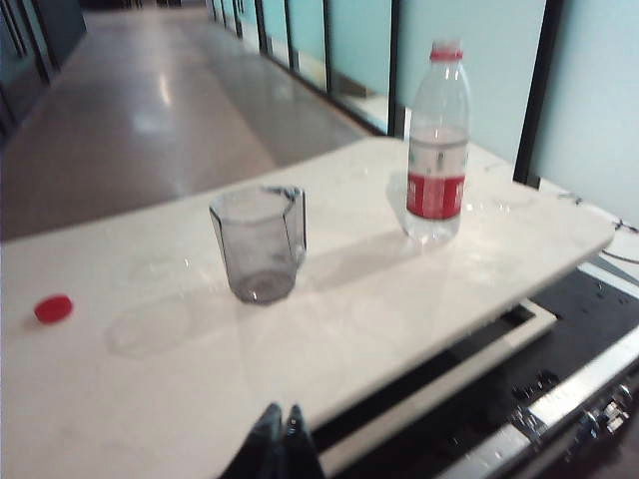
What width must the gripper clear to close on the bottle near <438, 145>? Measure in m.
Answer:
roughly 0.062 m
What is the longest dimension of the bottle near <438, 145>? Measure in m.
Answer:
roughly 0.226 m
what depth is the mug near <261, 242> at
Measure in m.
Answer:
roughly 0.415 m
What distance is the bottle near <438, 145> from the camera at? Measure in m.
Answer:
roughly 0.479 m
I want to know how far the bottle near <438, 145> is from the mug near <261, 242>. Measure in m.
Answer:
roughly 0.216 m
